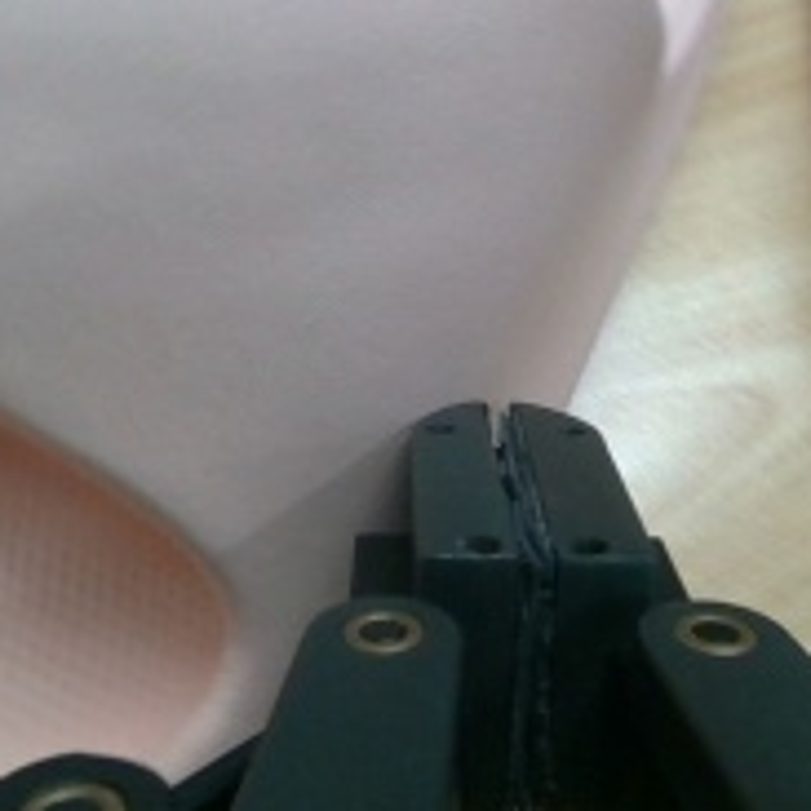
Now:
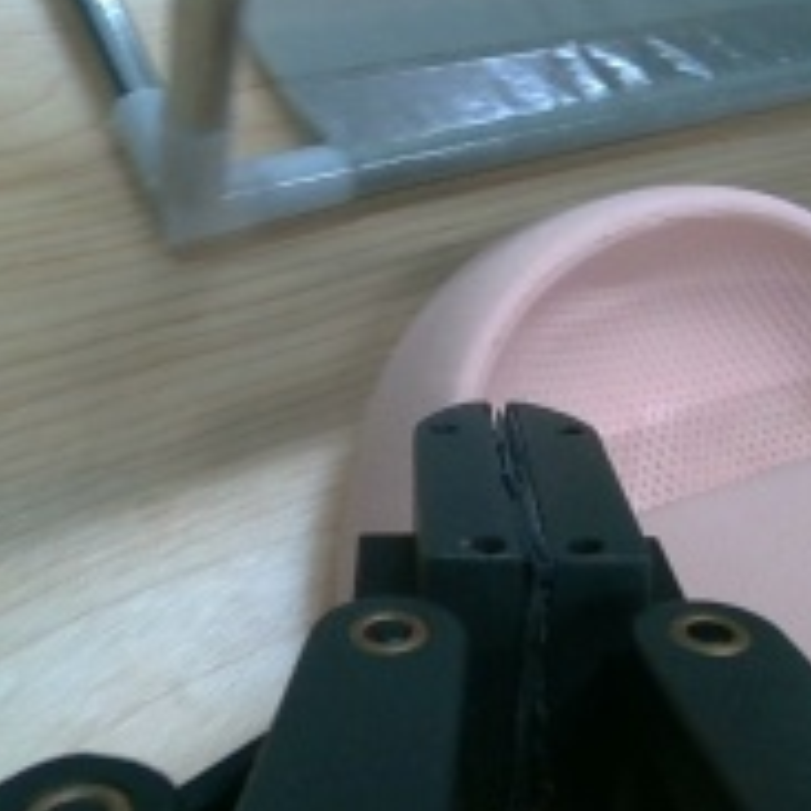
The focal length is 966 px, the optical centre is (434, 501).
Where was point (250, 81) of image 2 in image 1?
out of view
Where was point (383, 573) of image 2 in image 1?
on the gripper
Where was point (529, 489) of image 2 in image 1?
on the gripper
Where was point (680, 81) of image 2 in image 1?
out of view
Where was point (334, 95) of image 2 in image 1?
out of view
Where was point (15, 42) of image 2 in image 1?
out of view
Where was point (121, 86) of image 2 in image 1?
out of view
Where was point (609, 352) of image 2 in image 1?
out of view
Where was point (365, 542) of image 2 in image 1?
on the gripper
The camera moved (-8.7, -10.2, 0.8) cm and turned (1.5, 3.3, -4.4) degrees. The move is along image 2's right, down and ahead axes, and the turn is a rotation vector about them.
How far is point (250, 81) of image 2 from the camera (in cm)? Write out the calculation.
In image 1: out of view, so can't triangulate
Depth: about 18.3 cm
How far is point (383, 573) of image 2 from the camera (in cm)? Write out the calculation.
In image 1: it moves with the camera, so can't triangulate
Depth: about 9.5 cm
